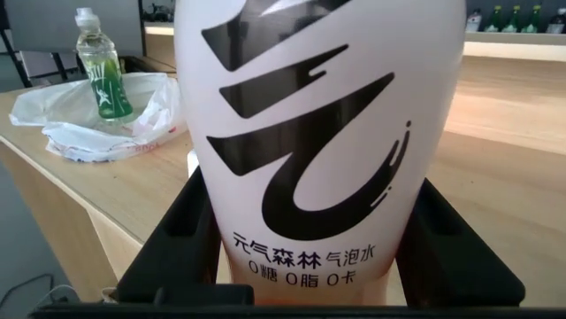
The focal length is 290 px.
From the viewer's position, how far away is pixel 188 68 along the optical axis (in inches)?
2.42

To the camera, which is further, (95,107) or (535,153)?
(95,107)

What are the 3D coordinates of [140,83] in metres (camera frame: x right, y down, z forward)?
(-0.332, -0.177, 0.678)

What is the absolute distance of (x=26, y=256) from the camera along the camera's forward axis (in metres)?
1.52

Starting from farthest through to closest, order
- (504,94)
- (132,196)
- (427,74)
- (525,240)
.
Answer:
(504,94) → (132,196) → (525,240) → (427,74)

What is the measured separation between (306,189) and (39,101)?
29.52 inches

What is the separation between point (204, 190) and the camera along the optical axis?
9.7 centimetres

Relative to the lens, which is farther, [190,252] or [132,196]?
[132,196]

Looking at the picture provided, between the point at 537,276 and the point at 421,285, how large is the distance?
29.8 centimetres

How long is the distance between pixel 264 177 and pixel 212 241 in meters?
0.04

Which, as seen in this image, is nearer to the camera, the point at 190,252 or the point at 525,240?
the point at 190,252

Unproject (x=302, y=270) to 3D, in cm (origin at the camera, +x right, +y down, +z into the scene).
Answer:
(0.5, 3.0, 7.8)

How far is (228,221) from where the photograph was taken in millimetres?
79

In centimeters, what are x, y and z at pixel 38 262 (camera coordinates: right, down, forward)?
(-126.4, 53.6, 150.0)

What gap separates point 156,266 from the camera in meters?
0.07

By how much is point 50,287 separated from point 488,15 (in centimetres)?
262.2

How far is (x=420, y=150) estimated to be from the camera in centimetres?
6.6

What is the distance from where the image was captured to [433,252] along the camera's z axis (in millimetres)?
74

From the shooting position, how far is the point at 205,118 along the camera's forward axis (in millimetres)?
64

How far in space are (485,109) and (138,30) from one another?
871 mm

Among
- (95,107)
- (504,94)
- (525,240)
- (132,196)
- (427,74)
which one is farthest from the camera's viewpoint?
(95,107)

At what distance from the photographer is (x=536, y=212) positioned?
0.35 metres

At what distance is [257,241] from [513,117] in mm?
571
